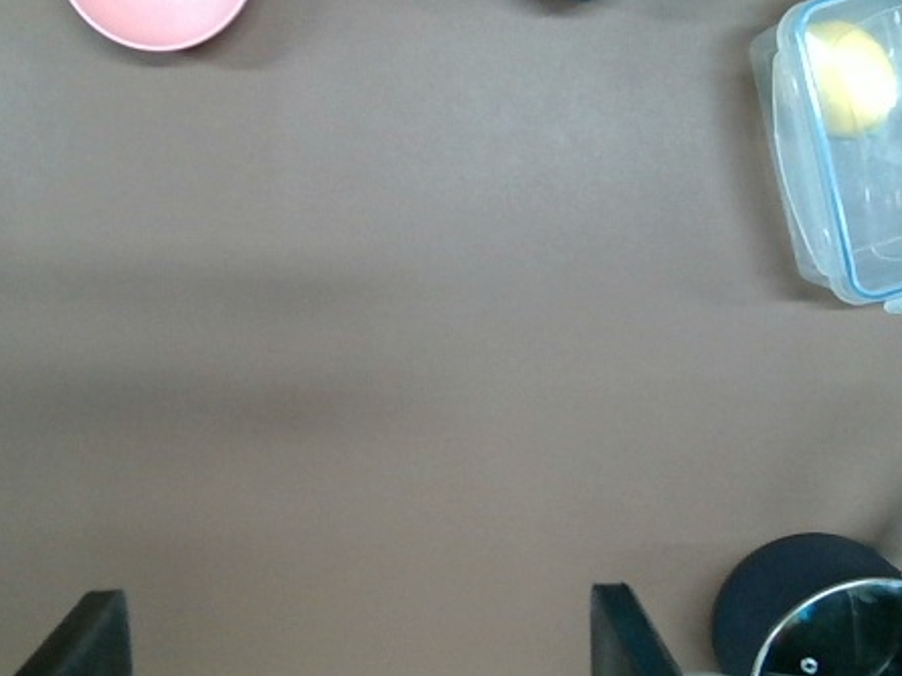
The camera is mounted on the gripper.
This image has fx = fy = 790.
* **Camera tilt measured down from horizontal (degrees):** 78
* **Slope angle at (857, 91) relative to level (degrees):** 3
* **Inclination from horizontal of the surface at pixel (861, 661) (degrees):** 1
